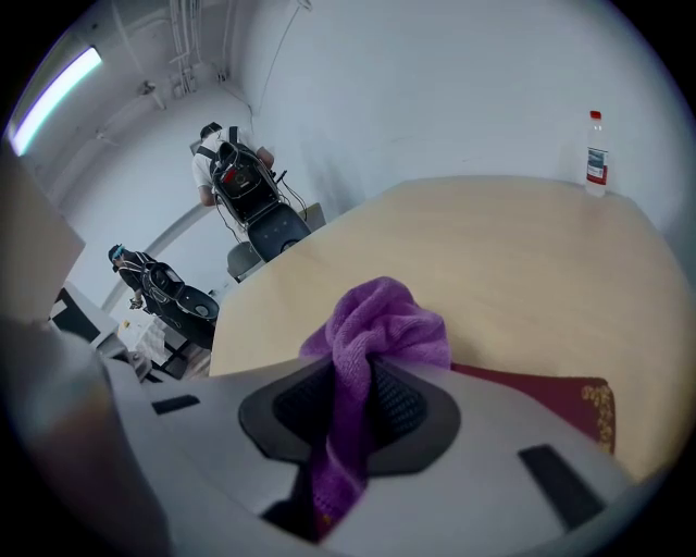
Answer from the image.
How much distance separates the camera from the cloth near column 376, row 326, in cm?
11.0 cm.

How far off is point column 353, row 327 from whoever took this picture, in cm?
The depth is 10.7 cm.

Give me the depth of point column 261, row 337. I need it in cm.
Point column 261, row 337 sits about 25.8 cm away.

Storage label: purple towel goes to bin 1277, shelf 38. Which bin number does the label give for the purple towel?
Bin 1277

What is the depth value of point column 430, row 304, in cm?
Maybe 19.4 cm.

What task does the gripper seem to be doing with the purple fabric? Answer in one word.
Grasping

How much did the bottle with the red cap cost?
Can't tell from the photo

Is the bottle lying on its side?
No, it's upright

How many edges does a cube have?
12 edges

